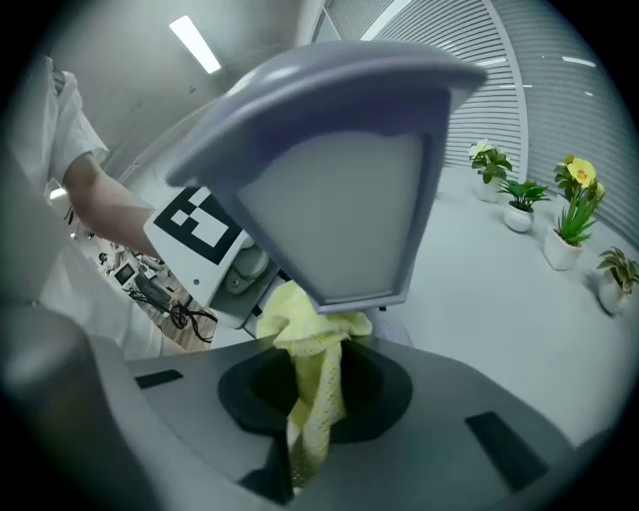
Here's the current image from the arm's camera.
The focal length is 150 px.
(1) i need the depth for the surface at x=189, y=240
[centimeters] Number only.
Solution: 7.5
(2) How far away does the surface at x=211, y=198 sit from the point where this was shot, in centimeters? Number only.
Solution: 8.9
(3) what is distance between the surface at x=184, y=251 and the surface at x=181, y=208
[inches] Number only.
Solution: 1.2
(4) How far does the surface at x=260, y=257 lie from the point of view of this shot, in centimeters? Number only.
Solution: 11.0
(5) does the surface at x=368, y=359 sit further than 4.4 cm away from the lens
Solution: Yes.
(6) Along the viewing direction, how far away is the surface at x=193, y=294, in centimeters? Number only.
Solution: 7.0
